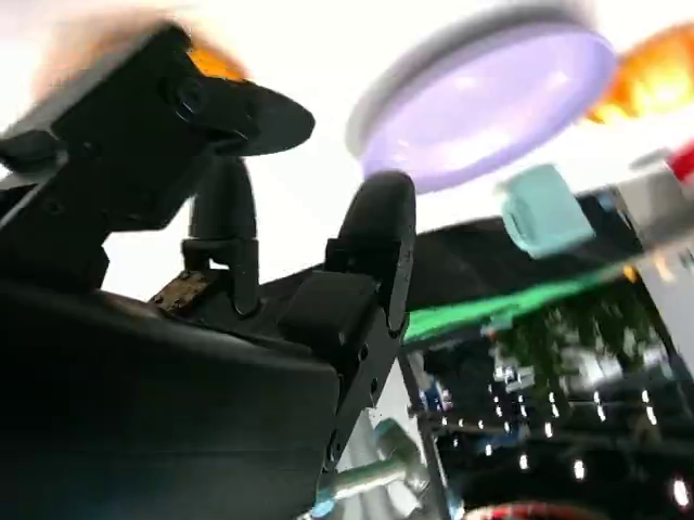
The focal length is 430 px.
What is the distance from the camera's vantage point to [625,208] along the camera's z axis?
1164 mm

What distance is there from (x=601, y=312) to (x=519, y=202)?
3.510m

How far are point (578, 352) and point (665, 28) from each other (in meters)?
3.843

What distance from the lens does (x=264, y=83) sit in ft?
0.757

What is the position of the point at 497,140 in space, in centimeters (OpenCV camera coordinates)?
(13.8, -11.4, 38.9)

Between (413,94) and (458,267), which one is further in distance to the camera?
(458,267)

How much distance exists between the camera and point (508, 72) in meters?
0.300

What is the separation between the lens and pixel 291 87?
240 mm

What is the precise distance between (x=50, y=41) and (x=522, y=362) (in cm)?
417.9

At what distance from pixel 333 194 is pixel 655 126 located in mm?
408

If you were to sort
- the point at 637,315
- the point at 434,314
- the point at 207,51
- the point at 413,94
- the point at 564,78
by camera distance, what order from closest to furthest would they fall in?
the point at 207,51, the point at 413,94, the point at 564,78, the point at 434,314, the point at 637,315

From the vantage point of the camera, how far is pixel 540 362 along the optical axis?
3.777 metres

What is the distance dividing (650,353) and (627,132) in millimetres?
3517

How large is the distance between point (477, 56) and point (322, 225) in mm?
256

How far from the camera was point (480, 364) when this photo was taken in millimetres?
3269

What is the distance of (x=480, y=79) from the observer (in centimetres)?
29.9

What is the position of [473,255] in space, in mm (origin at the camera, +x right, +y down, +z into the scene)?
(286, -21, 967)

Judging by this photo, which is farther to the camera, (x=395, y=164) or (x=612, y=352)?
(x=612, y=352)

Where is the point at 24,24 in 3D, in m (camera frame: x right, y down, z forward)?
(-0.123, -0.092, 0.161)

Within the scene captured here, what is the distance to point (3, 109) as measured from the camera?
0.195 metres

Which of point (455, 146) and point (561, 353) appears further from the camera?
point (561, 353)

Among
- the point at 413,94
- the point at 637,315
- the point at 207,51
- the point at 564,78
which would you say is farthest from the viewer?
the point at 637,315

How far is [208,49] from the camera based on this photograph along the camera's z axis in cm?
19.8
